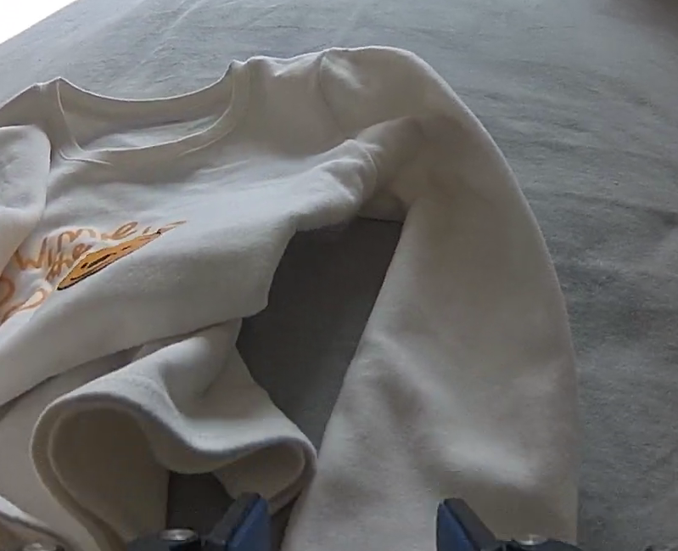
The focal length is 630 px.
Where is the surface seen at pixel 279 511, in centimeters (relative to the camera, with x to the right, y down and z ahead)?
(-2.1, 8.1, 20.7)

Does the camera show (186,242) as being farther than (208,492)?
Yes

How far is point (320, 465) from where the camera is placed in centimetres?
21.0

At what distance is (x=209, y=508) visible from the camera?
0.20 metres

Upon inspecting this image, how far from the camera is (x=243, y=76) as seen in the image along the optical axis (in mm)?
392

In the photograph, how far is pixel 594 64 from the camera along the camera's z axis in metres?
0.47

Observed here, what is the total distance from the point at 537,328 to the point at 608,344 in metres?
0.05

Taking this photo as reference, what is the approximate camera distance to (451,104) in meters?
0.29

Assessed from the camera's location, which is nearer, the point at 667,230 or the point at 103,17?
the point at 667,230

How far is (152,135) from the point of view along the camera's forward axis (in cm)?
40.3

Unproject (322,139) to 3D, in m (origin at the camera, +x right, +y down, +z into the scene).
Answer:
(-0.009, -0.077, 0.352)

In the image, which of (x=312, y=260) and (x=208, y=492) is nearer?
(x=208, y=492)

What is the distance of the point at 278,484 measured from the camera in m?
0.20

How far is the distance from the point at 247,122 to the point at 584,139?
8.35 inches

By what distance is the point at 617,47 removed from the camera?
19.53 inches

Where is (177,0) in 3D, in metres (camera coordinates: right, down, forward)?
(-0.177, -0.309, 0.640)

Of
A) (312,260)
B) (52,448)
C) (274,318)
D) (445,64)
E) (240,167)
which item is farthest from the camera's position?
(445,64)

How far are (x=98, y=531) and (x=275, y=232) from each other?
123 millimetres

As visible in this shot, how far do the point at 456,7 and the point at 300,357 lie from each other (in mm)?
447

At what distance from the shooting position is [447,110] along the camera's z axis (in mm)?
295

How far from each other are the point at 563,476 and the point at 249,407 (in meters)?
0.11

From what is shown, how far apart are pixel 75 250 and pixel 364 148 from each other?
0.505 feet

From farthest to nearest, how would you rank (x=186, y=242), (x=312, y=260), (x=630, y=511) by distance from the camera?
(x=312, y=260) → (x=186, y=242) → (x=630, y=511)
